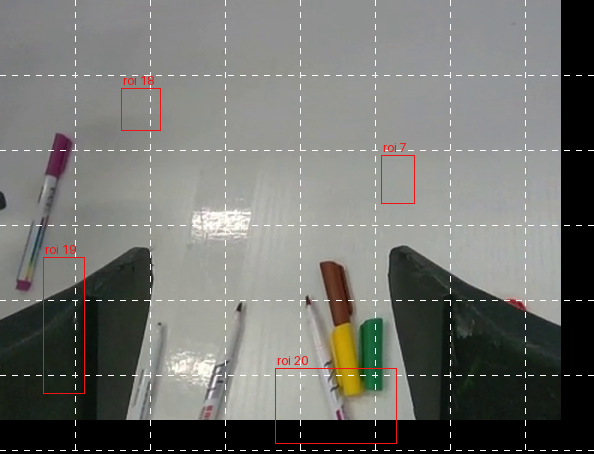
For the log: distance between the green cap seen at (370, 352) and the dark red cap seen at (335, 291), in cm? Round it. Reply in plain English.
Between the green cap seen at (370, 352) and the dark red cap seen at (335, 291), the distance is 4 cm.

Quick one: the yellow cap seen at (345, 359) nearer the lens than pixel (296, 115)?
yes

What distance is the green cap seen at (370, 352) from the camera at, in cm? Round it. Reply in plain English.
The depth of the green cap seen at (370, 352) is 29 cm.

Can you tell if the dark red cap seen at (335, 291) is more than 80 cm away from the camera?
no

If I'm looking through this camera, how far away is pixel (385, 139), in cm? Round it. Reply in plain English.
Pixel (385, 139) appears at a camera distance of 35 cm.

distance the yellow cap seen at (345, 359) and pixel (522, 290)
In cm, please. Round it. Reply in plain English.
The real-world distance between the yellow cap seen at (345, 359) and pixel (522, 290) is approximately 11 cm.

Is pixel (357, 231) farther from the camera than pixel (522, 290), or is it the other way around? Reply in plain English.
Of pixel (357, 231) and pixel (522, 290), the one farther from the camera is pixel (357, 231).

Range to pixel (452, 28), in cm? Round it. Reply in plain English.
Looking through the camera, pixel (452, 28) is about 36 cm away.

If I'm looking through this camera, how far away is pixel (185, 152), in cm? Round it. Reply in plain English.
Along the camera's viewing axis, pixel (185, 152) is 40 cm out.

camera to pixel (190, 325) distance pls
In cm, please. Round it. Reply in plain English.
Pixel (190, 325) appears at a camera distance of 34 cm.

